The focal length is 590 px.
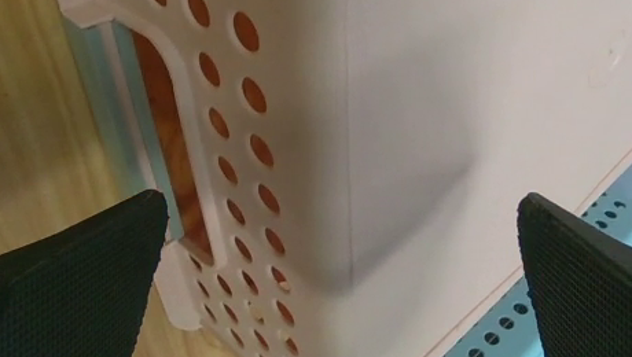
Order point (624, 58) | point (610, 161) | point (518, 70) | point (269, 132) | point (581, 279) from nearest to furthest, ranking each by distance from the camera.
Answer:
point (581, 279) → point (269, 132) → point (518, 70) → point (624, 58) → point (610, 161)

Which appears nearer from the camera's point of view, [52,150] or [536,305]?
[536,305]

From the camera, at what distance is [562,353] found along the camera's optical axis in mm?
115

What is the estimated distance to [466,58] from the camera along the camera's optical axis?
0.13 m

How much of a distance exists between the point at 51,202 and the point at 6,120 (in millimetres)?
31

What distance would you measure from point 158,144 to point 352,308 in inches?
2.90

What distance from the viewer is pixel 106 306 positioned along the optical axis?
12.2 centimetres

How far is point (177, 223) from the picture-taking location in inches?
7.70

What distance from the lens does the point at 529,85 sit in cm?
16.3

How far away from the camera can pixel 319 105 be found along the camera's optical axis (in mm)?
113

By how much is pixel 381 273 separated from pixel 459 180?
1.32 inches

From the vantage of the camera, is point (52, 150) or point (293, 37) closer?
point (293, 37)

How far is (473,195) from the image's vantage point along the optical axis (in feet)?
0.57

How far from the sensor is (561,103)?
186mm

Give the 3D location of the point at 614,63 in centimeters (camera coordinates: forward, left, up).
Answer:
(20.4, -10.9, 4.2)

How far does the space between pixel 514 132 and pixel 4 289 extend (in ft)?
0.44

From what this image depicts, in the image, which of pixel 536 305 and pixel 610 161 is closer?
pixel 536 305

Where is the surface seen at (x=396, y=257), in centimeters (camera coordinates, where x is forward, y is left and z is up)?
(15.7, -2.1, -2.1)

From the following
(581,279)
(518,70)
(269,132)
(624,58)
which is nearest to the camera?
(581,279)

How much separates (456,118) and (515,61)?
0.03m

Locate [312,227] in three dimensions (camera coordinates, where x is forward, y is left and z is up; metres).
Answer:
(0.135, 0.000, -0.011)

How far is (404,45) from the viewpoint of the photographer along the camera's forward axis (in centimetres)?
11.6
